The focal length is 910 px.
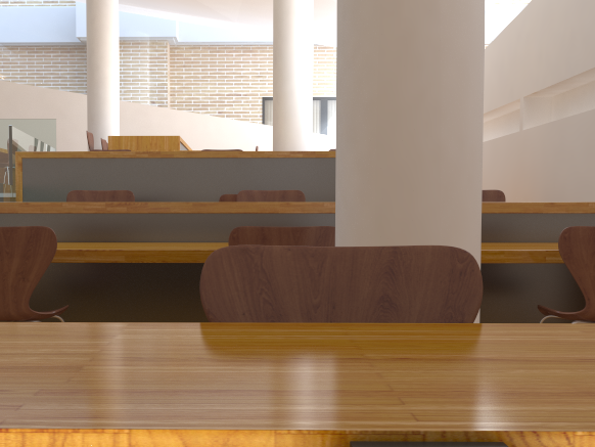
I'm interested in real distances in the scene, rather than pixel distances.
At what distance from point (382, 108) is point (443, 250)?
133 centimetres

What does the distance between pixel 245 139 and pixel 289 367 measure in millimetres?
13210

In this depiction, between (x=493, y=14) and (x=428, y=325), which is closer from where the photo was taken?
(x=428, y=325)

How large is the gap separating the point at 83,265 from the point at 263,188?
3.03m

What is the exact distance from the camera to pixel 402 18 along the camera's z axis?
254 cm

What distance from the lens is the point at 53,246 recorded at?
9.89ft

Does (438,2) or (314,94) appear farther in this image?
(314,94)

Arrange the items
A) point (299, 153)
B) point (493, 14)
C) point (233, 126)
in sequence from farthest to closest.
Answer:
point (233, 126), point (493, 14), point (299, 153)

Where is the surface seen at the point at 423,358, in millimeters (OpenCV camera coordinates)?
(110, 119, 801)

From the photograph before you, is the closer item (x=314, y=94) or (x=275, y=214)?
(x=275, y=214)

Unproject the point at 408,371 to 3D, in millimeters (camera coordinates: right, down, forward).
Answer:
(89, 119, 732)

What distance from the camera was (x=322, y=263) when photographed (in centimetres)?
128

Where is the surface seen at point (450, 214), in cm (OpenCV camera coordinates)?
(42, -2, 256)

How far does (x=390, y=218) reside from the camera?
2549 millimetres

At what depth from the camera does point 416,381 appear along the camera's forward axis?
2.27 ft

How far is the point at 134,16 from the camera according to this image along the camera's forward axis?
45.9ft

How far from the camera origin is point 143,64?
1400cm

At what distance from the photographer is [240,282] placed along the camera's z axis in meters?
1.26

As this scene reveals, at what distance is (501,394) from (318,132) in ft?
44.6

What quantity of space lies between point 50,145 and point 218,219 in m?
5.74

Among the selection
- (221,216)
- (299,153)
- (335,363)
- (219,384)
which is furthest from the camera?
(299,153)

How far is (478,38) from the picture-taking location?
2.63 m

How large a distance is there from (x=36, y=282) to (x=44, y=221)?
103 centimetres
